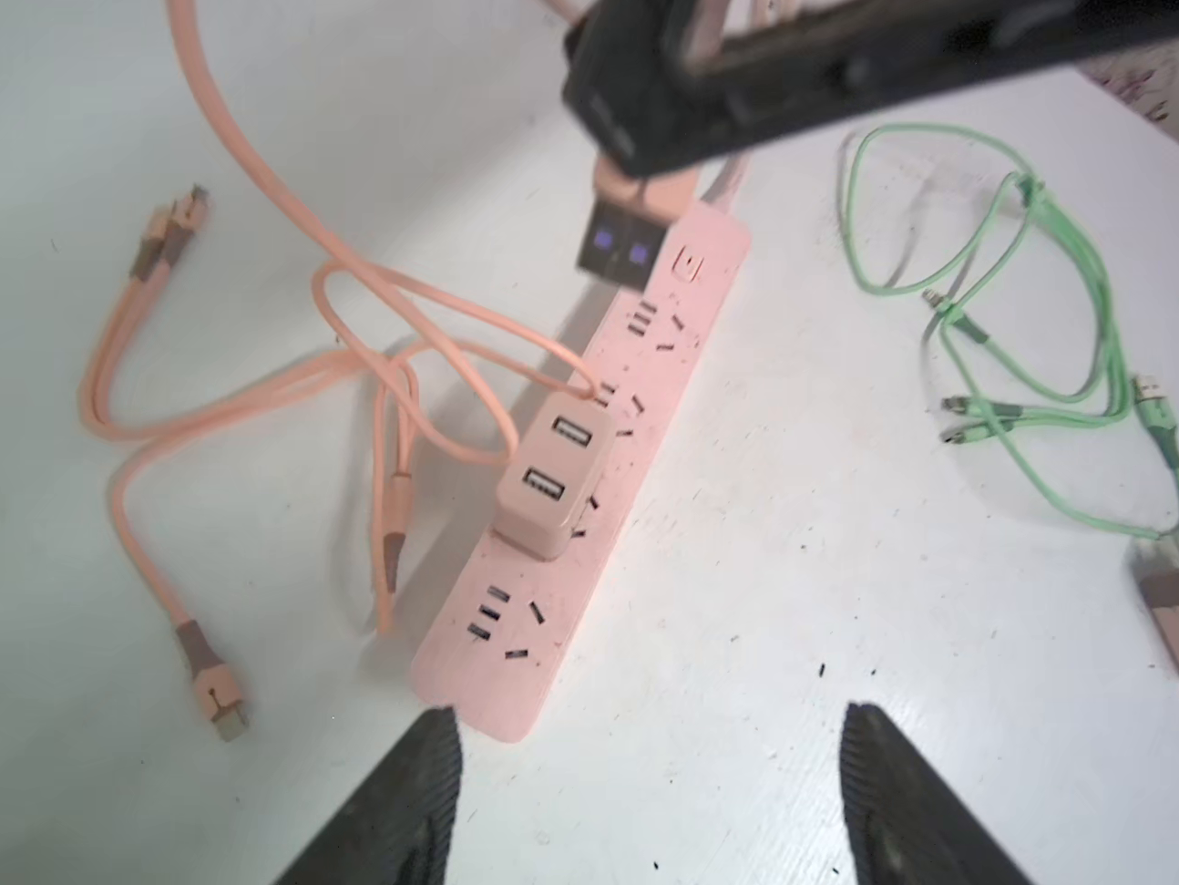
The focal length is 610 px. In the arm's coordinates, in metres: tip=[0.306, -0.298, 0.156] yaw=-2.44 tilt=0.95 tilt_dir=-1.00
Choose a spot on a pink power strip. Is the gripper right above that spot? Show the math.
Pink power strip: pixel (486, 670)
Where the gripper would land: (585, 732)
Offset right in the image ≈ -0.035 m
Offset up in the image ≈ 0.017 m
Image right, in the arm's axes = (cos(yaw), sin(yaw)) = (cos(-2.44), sin(-2.44)) = (-0.764, -0.645)
Image up, in the arm's axes = (-sin(yaw), cos(yaw)) = (0.645, -0.764)
Move = offset right × image right + offset up × image up = -0.035 × (-0.764, -0.645) + 0.017 × (0.645, -0.764) = (0.038, 0.010) m
Goal = tip + move = (0.306, -0.298) + (0.038, 0.010) = (0.344, -0.288) m
Length of the move = √(0.038² + 0.010²) = 0.039 m
Lined up (within 0.02 m)? 0.039 ≥ 0.02, so no
